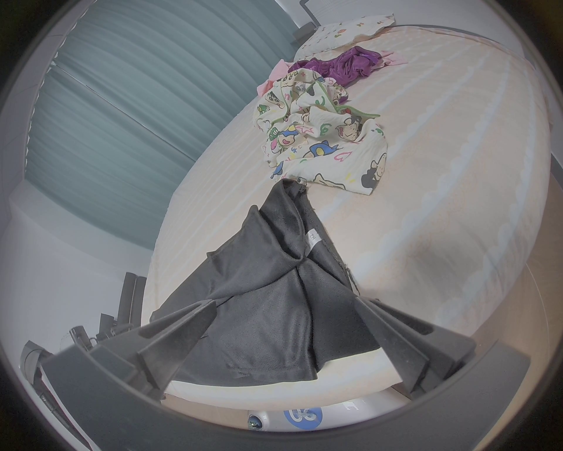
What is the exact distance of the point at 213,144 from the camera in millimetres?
941

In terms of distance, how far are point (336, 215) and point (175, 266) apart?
1.607 feet

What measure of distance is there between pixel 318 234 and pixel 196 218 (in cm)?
42.4

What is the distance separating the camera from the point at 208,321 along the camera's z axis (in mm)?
79

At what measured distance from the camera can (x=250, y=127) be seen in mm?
524

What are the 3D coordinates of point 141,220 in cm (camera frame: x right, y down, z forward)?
(-186.0, -7.8, 158.4)

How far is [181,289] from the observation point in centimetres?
29.9

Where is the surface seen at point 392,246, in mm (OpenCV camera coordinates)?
(97, 17, 114)

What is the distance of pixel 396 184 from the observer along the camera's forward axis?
0.13 m

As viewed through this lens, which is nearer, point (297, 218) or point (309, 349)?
point (309, 349)

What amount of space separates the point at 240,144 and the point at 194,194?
0.30m

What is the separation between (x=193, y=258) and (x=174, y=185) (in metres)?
1.63

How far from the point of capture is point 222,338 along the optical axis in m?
0.16

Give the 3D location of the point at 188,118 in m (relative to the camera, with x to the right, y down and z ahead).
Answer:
(-0.870, -1.011, 1.111)

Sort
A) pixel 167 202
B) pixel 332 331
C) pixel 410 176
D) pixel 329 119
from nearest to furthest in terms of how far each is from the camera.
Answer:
pixel 332 331
pixel 410 176
pixel 329 119
pixel 167 202

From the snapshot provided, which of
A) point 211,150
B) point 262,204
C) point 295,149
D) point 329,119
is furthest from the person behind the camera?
point 211,150

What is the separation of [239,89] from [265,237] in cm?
160.8

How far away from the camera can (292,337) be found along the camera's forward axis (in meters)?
0.12

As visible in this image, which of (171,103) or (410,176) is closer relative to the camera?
(410,176)

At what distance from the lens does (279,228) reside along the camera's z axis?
0.643ft

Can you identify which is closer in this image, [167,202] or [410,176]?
[410,176]

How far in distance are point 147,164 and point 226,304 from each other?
1856 mm

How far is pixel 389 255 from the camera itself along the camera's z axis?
0.11 m
